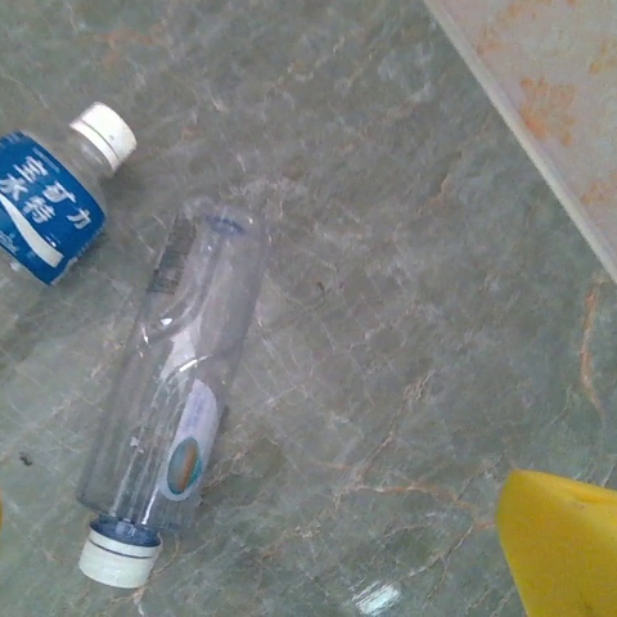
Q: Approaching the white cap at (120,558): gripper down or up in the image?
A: down
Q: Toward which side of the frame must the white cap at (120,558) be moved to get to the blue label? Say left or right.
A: left
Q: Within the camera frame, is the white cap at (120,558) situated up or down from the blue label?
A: down
